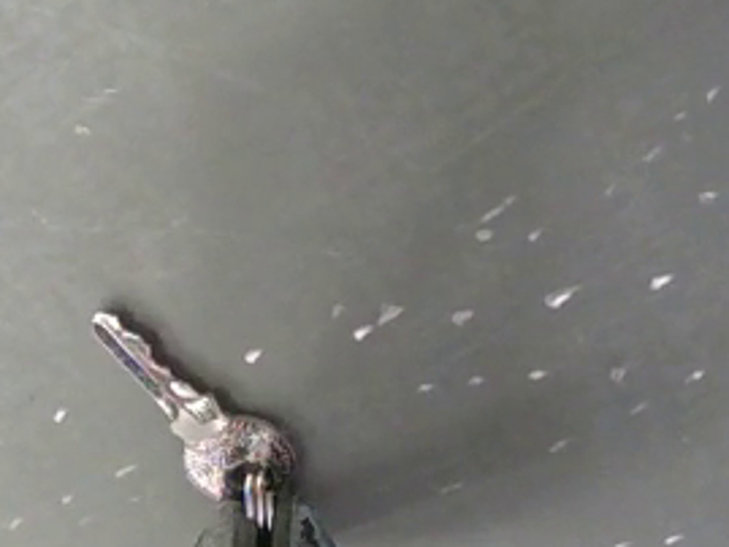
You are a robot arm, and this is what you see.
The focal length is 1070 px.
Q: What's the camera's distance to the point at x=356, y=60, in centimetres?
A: Roughly 11.7 cm
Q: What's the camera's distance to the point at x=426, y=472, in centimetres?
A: Roughly 14.4 cm
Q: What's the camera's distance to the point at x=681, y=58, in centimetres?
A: Roughly 11.6 cm
